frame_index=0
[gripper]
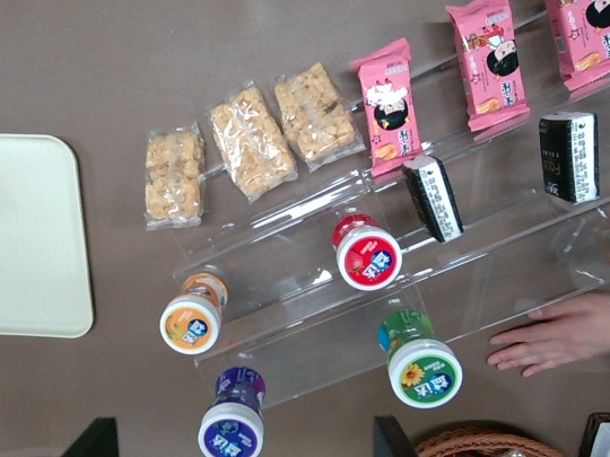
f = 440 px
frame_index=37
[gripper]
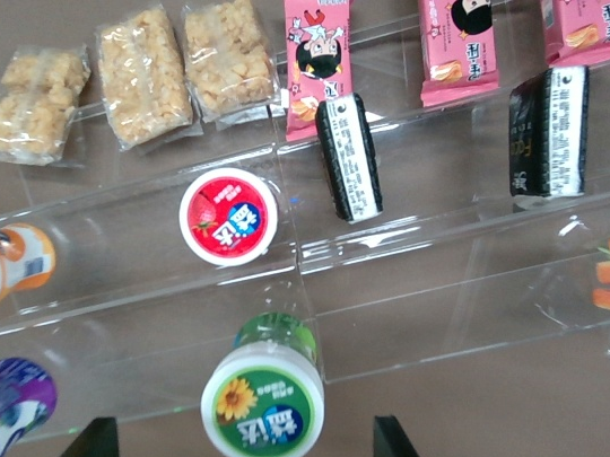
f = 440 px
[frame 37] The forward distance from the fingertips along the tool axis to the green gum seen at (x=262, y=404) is 3.4 cm.
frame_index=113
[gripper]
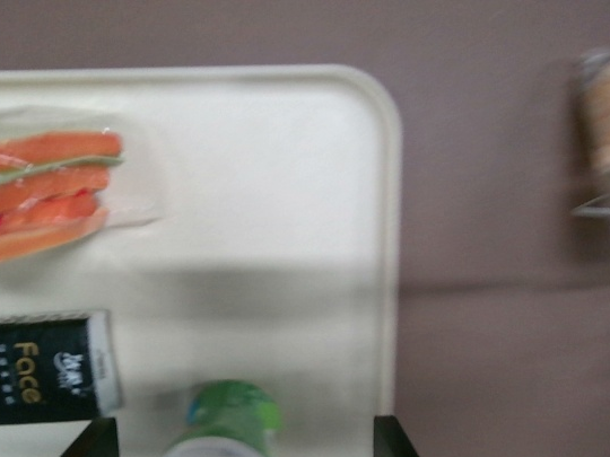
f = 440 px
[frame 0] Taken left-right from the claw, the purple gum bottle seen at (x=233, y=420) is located 2.7 cm to the left.
